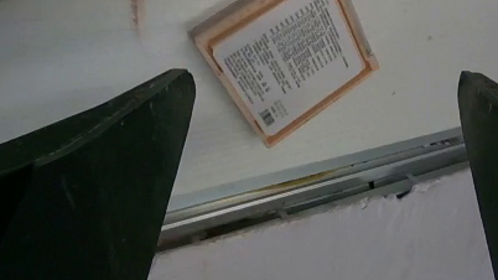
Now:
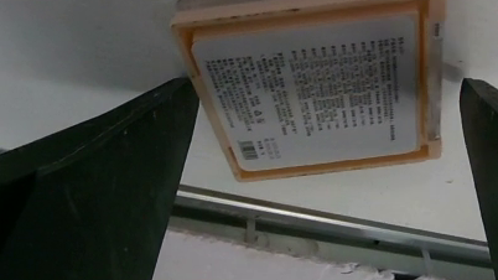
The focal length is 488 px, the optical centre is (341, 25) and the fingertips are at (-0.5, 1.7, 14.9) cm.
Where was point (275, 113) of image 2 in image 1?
[274, 79]
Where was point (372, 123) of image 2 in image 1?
[331, 60]
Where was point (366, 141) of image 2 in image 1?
[333, 75]
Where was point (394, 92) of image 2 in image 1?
[334, 32]
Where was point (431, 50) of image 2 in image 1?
out of view
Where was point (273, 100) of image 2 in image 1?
[270, 70]
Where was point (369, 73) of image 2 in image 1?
[316, 25]
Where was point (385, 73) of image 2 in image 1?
[325, 21]
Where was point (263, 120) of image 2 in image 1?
[269, 88]
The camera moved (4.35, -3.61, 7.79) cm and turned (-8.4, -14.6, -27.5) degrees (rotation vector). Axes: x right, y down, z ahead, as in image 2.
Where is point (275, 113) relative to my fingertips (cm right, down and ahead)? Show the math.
Same point in image 1: (274, 79)
Lens distortion: small
With the camera's turn undone = (274, 79) rotated by (8.4, 14.6, 27.5) degrees = (394, 2)
Disparity in x = 394 - 275 = 119 px
Pixels from centre = 394 - 341 = 53 px
Depth = (focal length * move right - pixels from centre * move ahead) / disparity = (488 * 4.35 - 53 * 7.79) / 119 = (2122.8 - 412.87) / 119 = 1709.93 / 119 = 14.4 cm
Right of the camera = (x - centre x) * depth / focal length = (275 - 341) * 14.4 / 488 = -1.9 cm
Down from the camera = (y - centre y) * depth / focal length = (113 - 25) * 14.4 / 488 = 2.6 cm
From the fingertips = (right, down, depth) - fingertips = (-1.9, 2.6, 14.4) - (-0.5, 1.7, 14.9) = (-1.4, 0.9, -0.5) cm
Between the fingers? yes
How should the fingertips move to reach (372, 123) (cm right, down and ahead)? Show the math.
Same point in image 1: (331, 60)
Lens distortion: small
With the camera's turn undone = (331, 60) rotated by (8.4, 14.6, 27.5) degrees = (454, 12)
Disparity in y = 12 - 123 = -111 px
Pixels from centre = 12 - 25 = -13 px
Depth = (focal length * move down - pixels from centre * move ahead) / disparity = (488 * (-3.61) - (-13) * 7.79) / (-111) = (-1761.68 - (-101.27)) / (-111) = -1660.41 / (-111) = 15.0 cm
Right of the camera = (x - centre x) * depth / focal length = (372 - 341) * 15.0 / 488 = 1.0 cm
Down from the camera = (y - centre y) * depth / focal length = (123 - 25) * 15.0 / 488 = 3.0 cm
From the fingertips = (right, down, depth) - fingertips = (1.0, 3.0, 15.0) - (-0.5, 1.7, 14.9) = (1.5, 1.3, 0.1) cm
Between the fingers? yes
